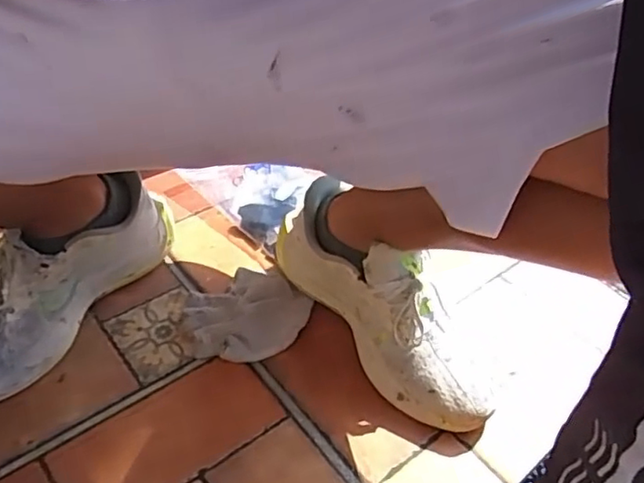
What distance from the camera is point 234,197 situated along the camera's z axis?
74.3cm

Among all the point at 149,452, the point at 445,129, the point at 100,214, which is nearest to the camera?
the point at 445,129

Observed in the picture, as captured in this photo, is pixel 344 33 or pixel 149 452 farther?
pixel 149 452

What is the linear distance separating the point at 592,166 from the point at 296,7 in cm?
16.3

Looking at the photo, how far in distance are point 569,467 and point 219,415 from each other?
1.342 ft

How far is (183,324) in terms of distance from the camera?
60.2cm

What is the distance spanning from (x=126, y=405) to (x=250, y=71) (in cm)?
35.4

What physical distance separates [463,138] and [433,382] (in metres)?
0.300

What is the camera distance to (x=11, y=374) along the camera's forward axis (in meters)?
0.527

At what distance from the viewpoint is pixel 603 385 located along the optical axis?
0.187 metres

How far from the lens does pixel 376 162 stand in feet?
1.195

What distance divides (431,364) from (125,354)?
29.9 centimetres

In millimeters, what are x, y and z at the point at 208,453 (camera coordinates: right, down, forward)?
(-99, 185, 508)

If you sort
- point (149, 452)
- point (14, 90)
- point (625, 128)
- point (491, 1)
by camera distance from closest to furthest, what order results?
point (625, 128) < point (491, 1) < point (14, 90) < point (149, 452)

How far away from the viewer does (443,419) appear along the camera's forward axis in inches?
20.53

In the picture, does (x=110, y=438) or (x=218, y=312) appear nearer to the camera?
(x=110, y=438)

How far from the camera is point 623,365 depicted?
17.8 cm

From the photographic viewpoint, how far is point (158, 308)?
2.043 feet

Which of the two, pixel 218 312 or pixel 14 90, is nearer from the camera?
pixel 14 90

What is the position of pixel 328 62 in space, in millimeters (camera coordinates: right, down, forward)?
(3, -94, 307)

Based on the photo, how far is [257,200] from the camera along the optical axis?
29.55 inches

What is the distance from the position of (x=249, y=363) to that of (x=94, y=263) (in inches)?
7.15

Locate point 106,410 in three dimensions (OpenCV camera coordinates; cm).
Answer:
(-19.8, 15.5, 53.5)
